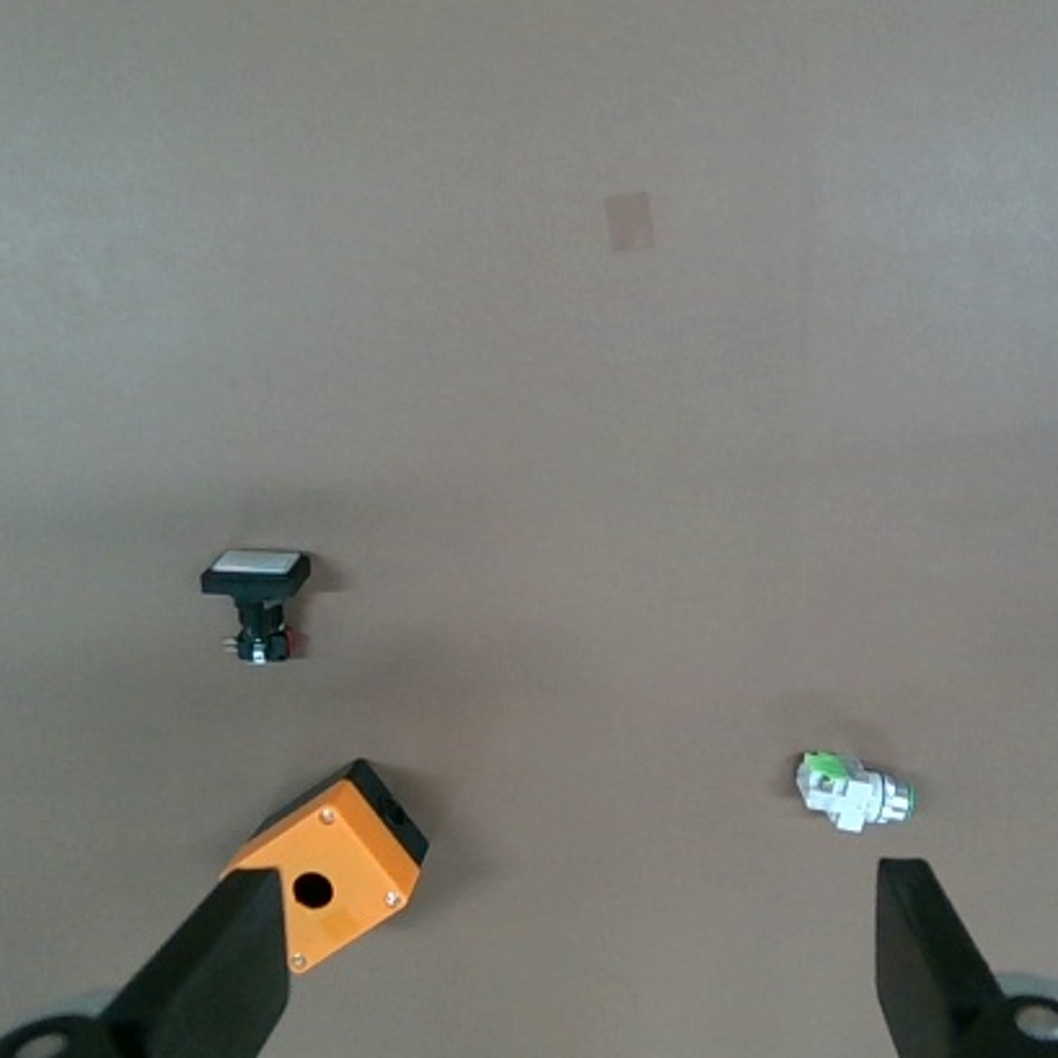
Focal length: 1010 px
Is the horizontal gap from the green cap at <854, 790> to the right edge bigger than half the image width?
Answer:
no
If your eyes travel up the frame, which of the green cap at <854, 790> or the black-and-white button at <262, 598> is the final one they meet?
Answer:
the black-and-white button
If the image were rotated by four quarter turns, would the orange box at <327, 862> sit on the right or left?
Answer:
left
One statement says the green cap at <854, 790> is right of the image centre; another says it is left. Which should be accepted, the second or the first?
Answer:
the first
